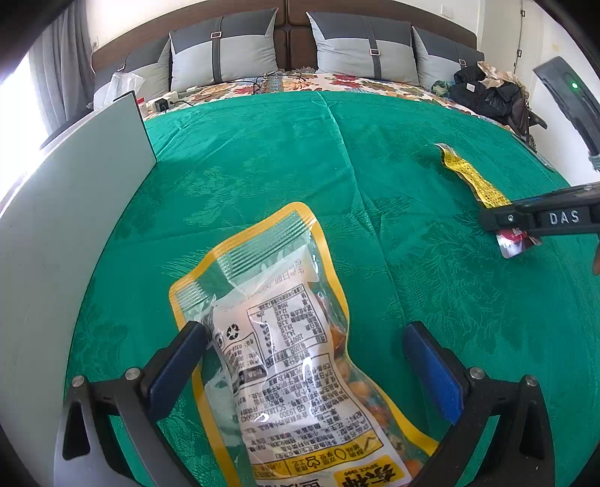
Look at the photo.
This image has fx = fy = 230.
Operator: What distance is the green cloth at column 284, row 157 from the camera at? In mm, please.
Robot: Maybe 211 millimetres.
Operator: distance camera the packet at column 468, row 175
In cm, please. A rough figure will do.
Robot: Depth: 18 centimetres.
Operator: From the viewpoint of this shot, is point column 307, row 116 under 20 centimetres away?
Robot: No
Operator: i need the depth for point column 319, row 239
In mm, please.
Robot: Around 104 millimetres.
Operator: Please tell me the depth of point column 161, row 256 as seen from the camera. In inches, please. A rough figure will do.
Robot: Looks like 6 inches.
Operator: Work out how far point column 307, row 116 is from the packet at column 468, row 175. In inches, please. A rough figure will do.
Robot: Looks like 9 inches.
